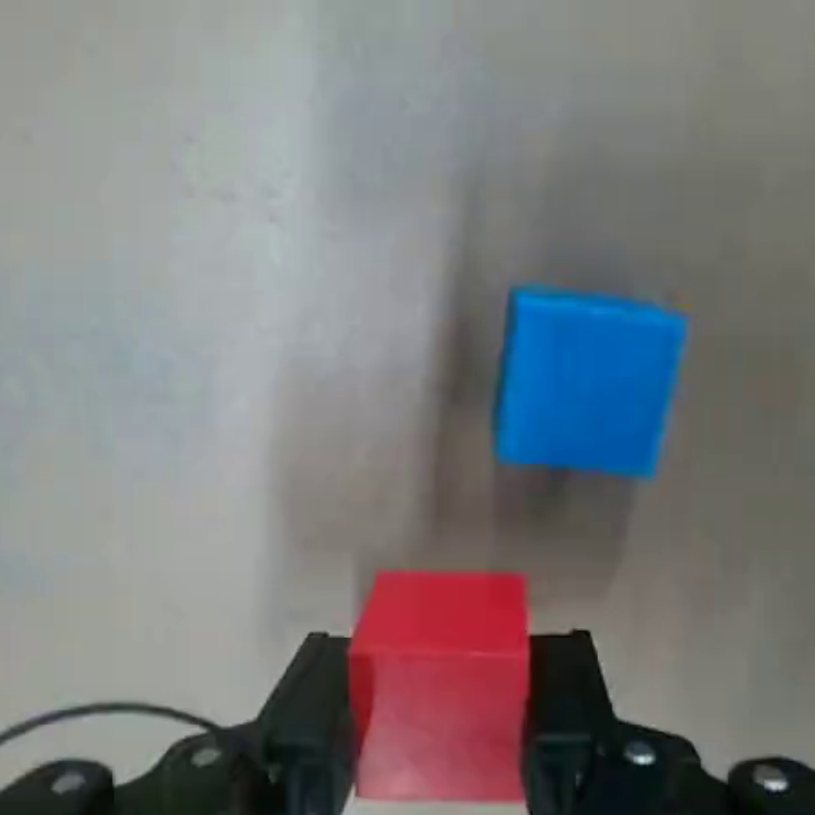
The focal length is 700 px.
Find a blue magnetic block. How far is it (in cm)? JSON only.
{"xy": [589, 381], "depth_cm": 14.8}
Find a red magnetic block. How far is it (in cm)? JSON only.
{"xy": [439, 681], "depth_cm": 12.3}
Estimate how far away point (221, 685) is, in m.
0.205
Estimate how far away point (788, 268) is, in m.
0.176
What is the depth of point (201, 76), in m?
0.160
